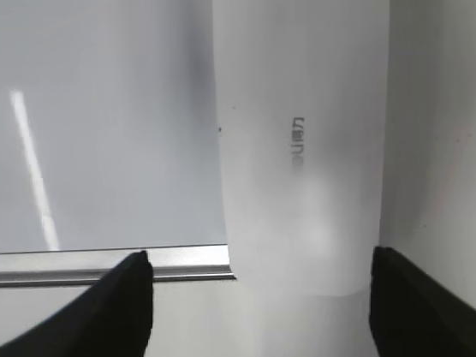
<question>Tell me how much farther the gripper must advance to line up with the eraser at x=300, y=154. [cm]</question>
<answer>4.7 cm</answer>
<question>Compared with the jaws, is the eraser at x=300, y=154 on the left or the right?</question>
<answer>right</answer>
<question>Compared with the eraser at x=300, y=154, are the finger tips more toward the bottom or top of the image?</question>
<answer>bottom</answer>
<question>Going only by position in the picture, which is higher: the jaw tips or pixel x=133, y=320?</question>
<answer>the jaw tips</answer>
